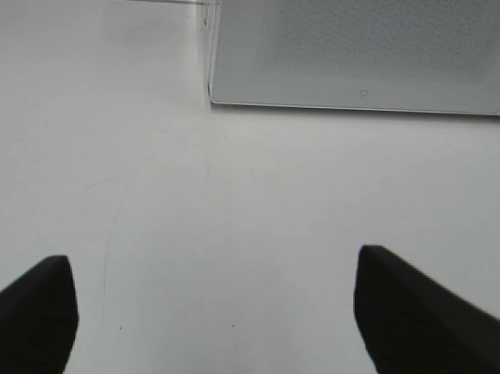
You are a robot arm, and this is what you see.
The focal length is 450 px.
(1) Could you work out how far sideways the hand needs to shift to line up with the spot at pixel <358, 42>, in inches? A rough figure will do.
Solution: 6 inches right
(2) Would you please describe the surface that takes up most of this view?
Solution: It is a smooth, pale surface with a few small specks and faint marks.
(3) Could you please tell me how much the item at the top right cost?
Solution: Sorry, the photo can't show its price.
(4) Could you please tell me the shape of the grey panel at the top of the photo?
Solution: It looks rectangular.
